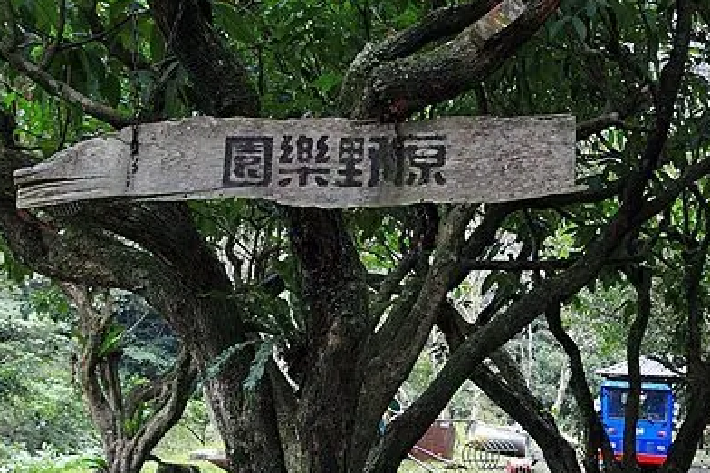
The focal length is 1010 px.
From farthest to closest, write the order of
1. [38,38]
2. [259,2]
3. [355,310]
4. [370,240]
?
[370,240] → [259,2] → [38,38] → [355,310]

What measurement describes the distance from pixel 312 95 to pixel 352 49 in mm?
438

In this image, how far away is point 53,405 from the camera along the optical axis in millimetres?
21004

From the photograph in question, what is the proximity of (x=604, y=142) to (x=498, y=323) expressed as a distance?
2.29m

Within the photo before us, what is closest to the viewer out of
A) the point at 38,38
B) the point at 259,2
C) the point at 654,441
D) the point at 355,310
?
the point at 355,310

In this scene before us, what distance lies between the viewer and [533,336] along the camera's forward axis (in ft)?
78.8

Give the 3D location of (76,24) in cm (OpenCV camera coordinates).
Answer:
(-145, -112, 568)

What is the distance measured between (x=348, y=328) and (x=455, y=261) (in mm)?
1105

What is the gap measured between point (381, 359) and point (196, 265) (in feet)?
3.56

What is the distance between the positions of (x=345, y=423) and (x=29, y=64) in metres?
2.18

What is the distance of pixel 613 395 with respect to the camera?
1745cm

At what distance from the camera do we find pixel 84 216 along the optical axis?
4732mm

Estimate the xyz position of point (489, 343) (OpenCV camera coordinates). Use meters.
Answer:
(0.72, 0.57, 5.33)

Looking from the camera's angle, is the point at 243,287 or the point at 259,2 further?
the point at 259,2

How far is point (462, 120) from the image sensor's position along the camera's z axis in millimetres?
3510

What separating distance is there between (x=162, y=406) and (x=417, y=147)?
31.7 ft

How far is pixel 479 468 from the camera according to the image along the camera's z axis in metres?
19.9

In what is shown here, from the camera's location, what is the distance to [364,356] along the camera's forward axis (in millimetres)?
4825

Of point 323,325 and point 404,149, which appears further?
point 323,325

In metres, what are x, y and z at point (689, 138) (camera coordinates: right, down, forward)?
(2.10, -0.62, 6.17)

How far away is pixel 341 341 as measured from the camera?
4590 millimetres

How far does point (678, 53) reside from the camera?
17.7ft

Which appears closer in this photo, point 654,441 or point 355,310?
point 355,310
